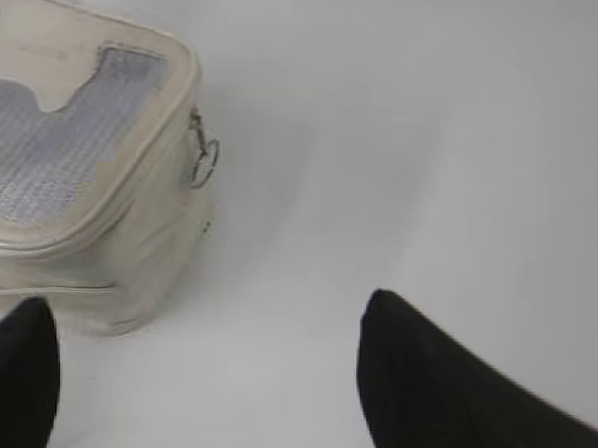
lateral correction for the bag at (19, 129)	left
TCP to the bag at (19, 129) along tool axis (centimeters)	17.6
